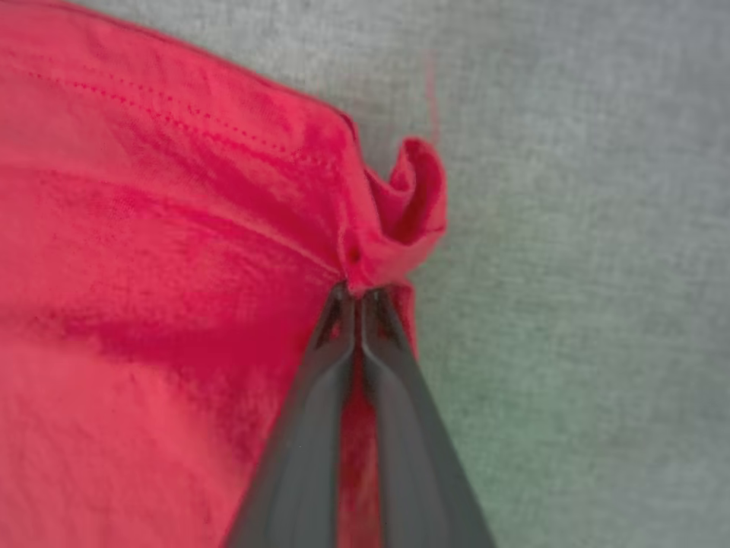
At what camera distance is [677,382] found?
0.098 meters

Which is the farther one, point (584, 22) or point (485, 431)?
point (485, 431)

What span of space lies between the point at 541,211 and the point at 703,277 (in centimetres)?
4.3

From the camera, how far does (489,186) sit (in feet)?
0.295

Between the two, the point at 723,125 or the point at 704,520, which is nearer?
the point at 723,125

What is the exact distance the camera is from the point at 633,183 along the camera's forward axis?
0.288 feet

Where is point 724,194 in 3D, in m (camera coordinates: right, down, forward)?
(0.086, -0.019, 0.088)

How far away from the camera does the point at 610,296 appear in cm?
9.4

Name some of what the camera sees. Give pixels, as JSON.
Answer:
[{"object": "garment", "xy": [399, 221]}]

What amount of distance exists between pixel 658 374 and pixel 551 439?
32 millimetres

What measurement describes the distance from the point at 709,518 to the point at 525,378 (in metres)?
0.084

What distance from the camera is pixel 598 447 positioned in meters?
0.103

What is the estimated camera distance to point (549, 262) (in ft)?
0.306

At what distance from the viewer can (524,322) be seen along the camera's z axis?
0.097m

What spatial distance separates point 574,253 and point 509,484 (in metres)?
0.067

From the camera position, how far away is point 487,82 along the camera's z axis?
0.277 feet

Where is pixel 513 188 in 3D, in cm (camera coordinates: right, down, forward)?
(3.6, -2.1, 9.0)
